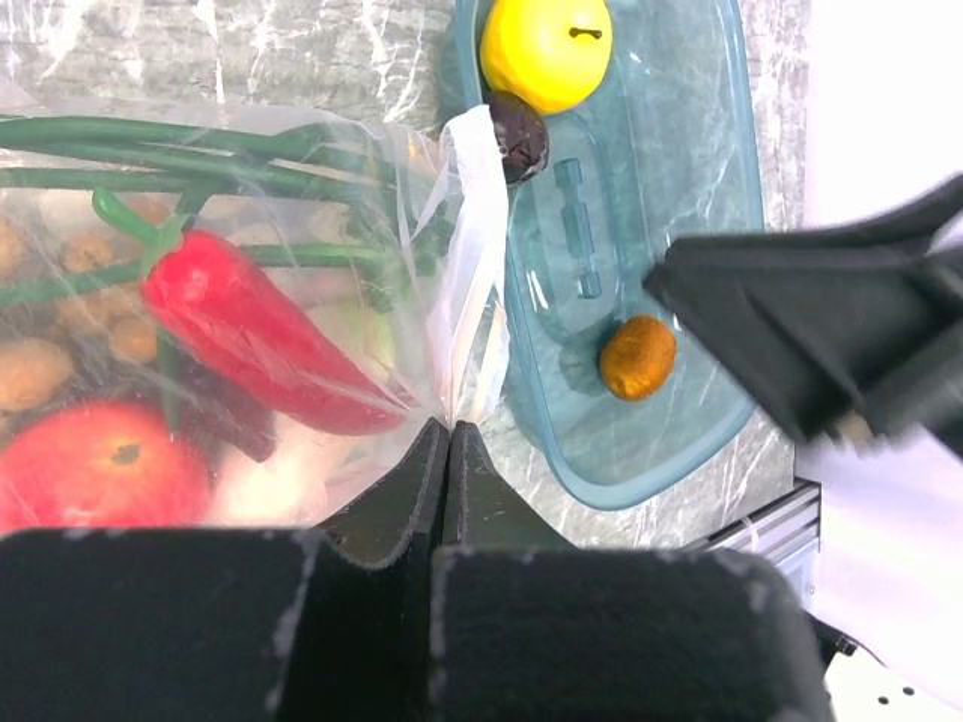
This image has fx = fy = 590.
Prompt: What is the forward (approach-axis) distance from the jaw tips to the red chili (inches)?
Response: 4.6

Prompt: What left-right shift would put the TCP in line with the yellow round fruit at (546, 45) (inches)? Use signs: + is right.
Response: +1.6

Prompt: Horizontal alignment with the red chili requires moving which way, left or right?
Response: left

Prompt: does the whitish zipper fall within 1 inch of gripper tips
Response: No.

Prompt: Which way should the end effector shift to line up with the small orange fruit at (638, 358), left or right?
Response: right

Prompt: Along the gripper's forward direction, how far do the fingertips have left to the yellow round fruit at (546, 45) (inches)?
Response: 10.9

